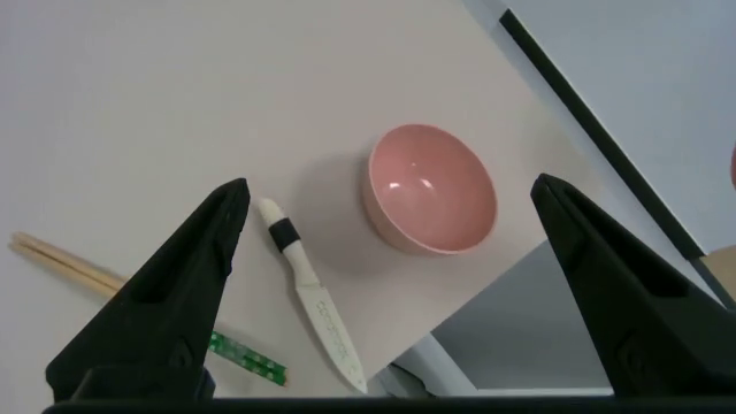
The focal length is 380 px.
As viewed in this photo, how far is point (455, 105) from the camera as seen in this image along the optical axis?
20.96 inches

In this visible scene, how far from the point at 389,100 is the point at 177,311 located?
1.478 feet

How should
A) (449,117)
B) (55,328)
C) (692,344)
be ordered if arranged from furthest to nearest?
1. (449,117)
2. (55,328)
3. (692,344)

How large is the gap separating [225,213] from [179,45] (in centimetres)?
38.7

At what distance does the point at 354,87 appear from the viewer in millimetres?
475

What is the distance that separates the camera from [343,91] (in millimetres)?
465

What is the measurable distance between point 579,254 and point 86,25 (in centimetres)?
47.9

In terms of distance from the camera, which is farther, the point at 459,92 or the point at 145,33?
the point at 459,92

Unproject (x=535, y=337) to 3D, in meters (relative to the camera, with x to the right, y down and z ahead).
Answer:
(0.371, 0.271, 0.801)

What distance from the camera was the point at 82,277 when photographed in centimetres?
27.6

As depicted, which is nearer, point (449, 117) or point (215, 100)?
point (215, 100)

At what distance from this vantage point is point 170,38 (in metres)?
0.41

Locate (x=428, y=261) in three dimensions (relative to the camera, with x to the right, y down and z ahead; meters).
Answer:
(0.069, 0.053, 0.400)

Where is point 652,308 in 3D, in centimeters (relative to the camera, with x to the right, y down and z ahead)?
(5.7, 1.9, 7.3)

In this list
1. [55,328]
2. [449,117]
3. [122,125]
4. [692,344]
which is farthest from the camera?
[449,117]

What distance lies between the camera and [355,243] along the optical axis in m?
0.38

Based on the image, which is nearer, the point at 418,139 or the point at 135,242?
the point at 135,242

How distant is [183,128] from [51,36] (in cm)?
15.1

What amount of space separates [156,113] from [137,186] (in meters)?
0.08

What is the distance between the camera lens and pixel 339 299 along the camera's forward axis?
0.35m

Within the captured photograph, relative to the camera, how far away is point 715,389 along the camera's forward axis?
61 millimetres

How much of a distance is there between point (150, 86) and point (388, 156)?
249 millimetres

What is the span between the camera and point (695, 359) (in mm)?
63
